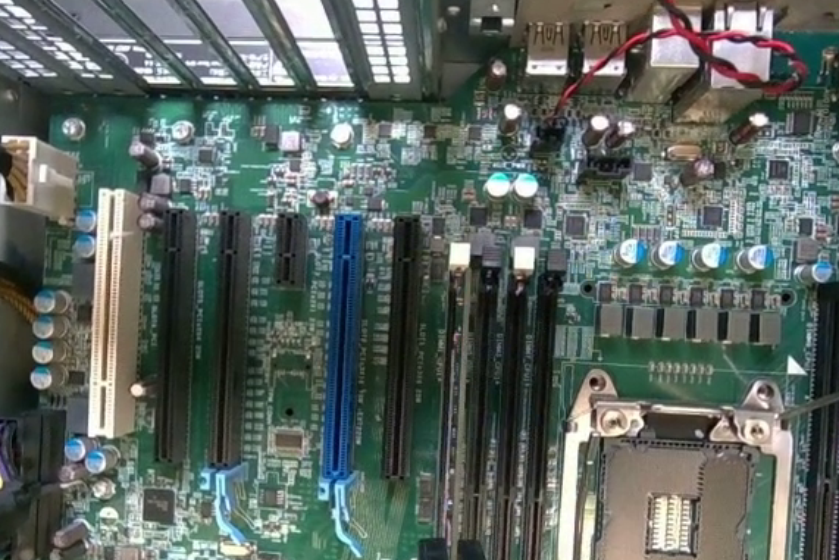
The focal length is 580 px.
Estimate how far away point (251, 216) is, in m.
0.209
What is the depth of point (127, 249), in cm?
20.0
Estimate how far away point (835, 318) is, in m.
0.190
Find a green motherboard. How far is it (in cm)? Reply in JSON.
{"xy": [288, 391], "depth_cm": 20.9}
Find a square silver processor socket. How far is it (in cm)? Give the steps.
Position in the image: (670, 516)
Edges: (560, 497), (789, 511)
Apparent size = √((789 - 560)² + (511 - 497)²) = 229 px
True size ≈ 7.8 cm
Depth = focal length × true size / apparent size = 580 × 7.8 / 229 = 19.8 cm
